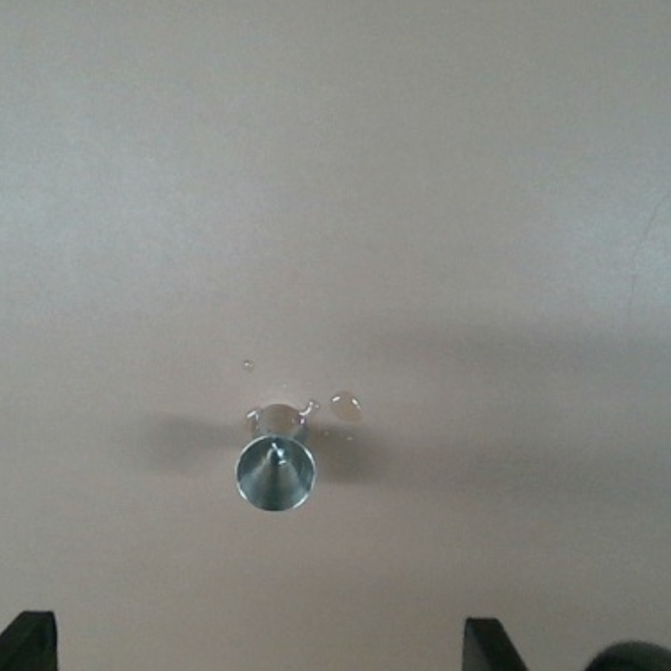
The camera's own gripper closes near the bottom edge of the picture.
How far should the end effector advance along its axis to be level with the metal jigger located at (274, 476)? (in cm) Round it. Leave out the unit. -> 26
